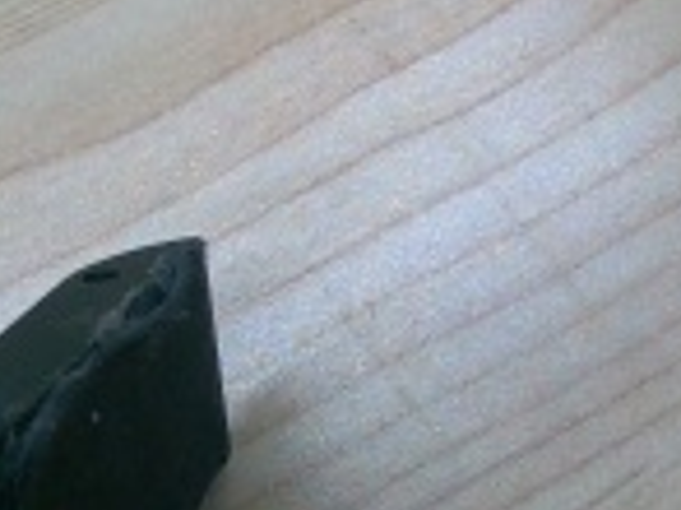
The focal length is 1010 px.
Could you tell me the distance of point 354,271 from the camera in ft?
0.367

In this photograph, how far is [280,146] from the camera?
0.398ft

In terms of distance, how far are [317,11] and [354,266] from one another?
0.120 feet

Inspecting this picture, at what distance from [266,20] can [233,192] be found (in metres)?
0.025

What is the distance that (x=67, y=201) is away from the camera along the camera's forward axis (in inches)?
4.79

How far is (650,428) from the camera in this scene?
98 millimetres

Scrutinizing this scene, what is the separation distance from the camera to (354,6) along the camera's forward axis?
13.0cm

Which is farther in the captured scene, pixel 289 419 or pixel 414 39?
pixel 414 39

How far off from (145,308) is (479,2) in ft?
0.216

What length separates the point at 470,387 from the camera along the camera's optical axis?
10.3 cm

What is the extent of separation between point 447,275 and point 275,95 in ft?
0.105

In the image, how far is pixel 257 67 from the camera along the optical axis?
12.7 cm

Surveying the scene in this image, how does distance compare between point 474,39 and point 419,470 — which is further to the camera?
point 474,39

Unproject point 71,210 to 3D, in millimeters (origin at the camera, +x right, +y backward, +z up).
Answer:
(-29, -121, 5)

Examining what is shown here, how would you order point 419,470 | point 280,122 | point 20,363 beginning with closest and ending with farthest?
point 20,363
point 419,470
point 280,122

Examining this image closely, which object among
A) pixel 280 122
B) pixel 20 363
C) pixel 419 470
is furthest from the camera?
pixel 280 122

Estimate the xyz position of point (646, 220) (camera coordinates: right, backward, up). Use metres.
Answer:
(0.034, -0.109, 0.004)

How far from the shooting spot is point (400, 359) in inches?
4.17

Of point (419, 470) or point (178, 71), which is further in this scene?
point (178, 71)

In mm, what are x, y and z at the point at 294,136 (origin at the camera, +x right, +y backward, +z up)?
(-5, -121, 14)

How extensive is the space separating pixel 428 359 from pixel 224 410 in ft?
0.069

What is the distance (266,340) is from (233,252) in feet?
0.038

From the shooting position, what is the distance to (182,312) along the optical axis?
3.40 inches
